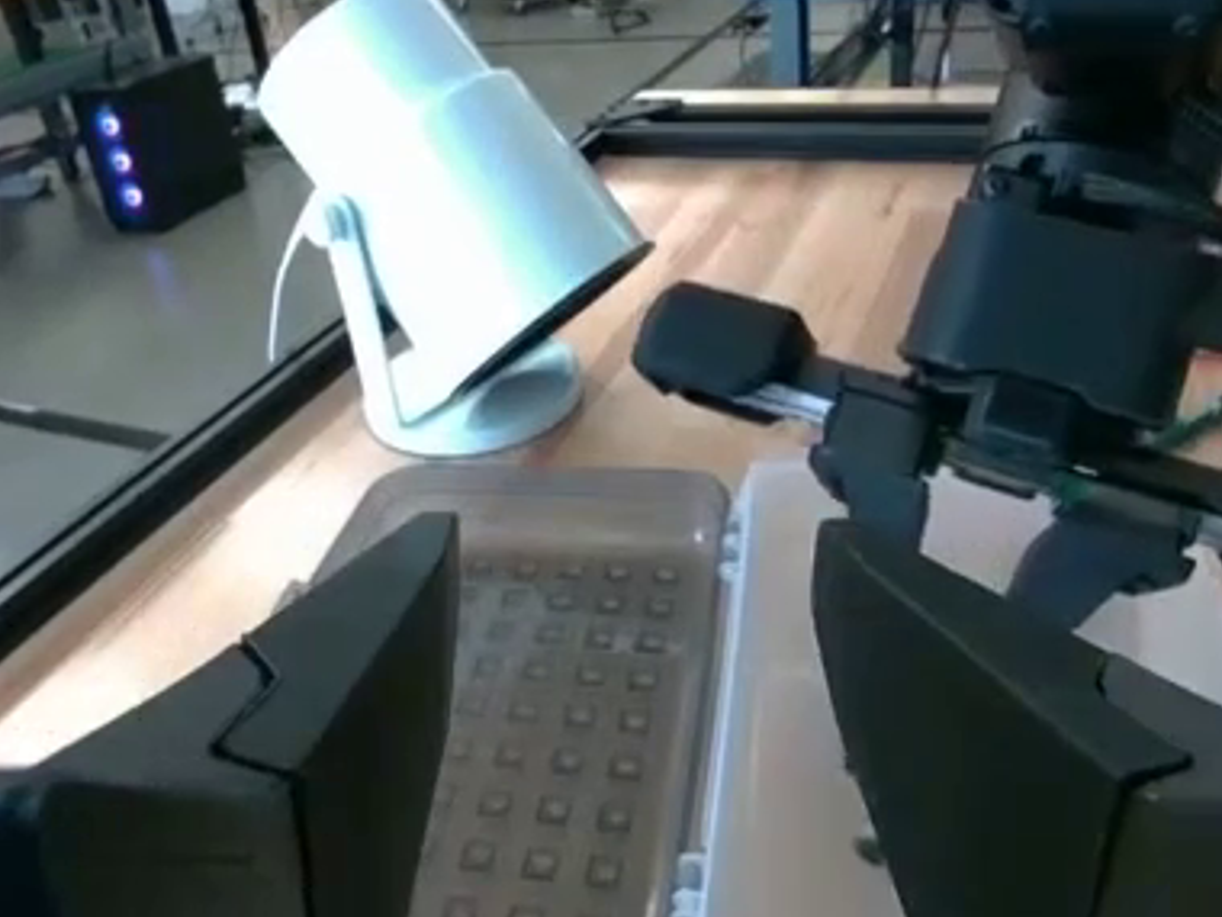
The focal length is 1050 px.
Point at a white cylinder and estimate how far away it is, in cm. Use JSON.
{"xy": [419, 136], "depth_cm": 39.8}
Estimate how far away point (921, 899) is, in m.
0.08
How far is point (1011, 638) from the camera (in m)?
0.08
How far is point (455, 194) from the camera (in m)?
0.40
